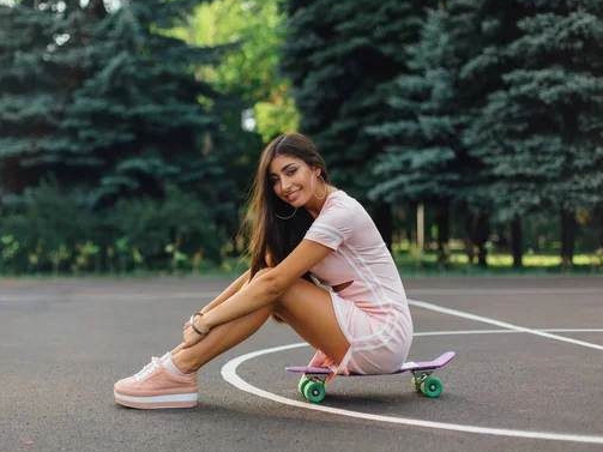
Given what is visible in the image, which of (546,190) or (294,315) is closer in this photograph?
(294,315)

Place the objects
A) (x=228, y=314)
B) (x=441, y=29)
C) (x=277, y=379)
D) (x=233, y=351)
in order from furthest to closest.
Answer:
1. (x=441, y=29)
2. (x=233, y=351)
3. (x=277, y=379)
4. (x=228, y=314)

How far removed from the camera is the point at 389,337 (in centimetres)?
487

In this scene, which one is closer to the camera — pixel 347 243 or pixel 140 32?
pixel 347 243

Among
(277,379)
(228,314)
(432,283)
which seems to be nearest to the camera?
(228,314)

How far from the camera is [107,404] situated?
5.12 metres

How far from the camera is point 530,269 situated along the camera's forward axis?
23233mm

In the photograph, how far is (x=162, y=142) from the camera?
24.9 metres

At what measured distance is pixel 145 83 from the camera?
24.4 metres

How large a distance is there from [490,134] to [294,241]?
1732 centimetres

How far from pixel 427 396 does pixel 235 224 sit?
23.2m

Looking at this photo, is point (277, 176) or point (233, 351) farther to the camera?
point (233, 351)

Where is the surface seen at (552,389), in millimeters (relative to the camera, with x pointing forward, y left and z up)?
(5537, -1663, -1083)

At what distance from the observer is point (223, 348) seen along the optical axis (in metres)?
4.78

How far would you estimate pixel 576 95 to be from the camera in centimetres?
2062

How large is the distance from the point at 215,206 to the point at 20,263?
6.13 m

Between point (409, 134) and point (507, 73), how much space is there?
10.1ft

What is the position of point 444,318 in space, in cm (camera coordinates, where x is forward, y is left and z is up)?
(1057, -181, -117)

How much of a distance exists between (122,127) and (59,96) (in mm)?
2303

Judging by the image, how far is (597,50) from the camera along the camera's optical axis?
21202 mm

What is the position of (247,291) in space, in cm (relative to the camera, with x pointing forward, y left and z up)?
(470, 31, -37)

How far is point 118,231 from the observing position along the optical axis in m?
22.1

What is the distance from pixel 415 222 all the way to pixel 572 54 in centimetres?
2689
